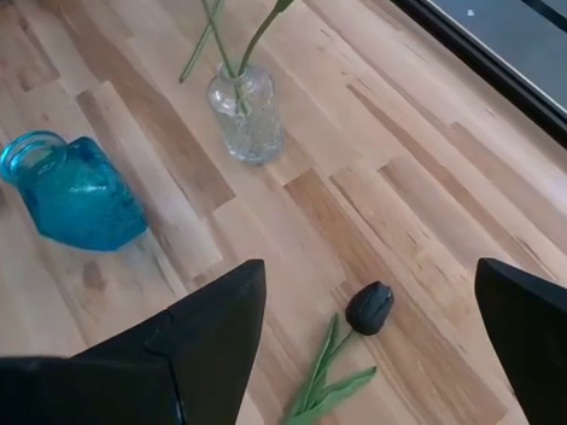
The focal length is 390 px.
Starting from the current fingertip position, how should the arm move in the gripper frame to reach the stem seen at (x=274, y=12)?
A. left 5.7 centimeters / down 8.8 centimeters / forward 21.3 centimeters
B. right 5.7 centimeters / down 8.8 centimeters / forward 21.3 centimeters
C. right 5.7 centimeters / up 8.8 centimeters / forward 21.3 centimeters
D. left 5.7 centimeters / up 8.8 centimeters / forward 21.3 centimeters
D
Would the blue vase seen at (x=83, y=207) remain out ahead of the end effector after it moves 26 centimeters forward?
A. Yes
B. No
B
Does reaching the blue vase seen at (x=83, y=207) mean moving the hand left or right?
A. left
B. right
A
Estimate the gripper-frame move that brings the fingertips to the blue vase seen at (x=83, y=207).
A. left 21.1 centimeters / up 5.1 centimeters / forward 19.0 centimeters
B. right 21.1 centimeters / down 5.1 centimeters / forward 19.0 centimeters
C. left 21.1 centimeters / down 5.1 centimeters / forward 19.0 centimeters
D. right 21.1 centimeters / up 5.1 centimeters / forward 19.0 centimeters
C
